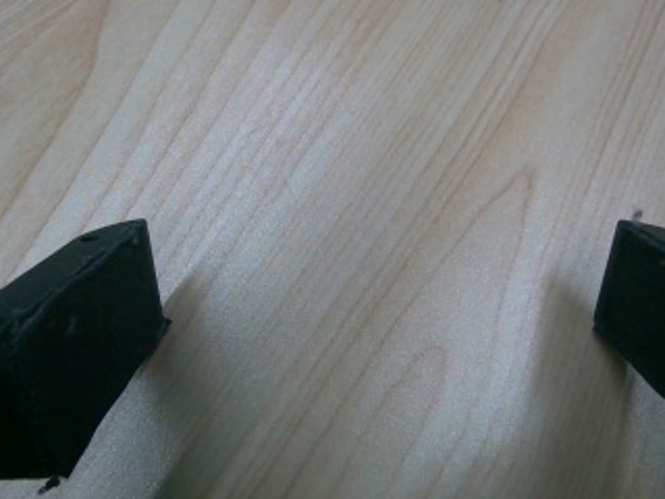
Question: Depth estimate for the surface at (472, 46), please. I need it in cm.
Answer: Maybe 14.7 centimeters.

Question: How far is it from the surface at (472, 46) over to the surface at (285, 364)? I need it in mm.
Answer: I'd say 117 millimeters.

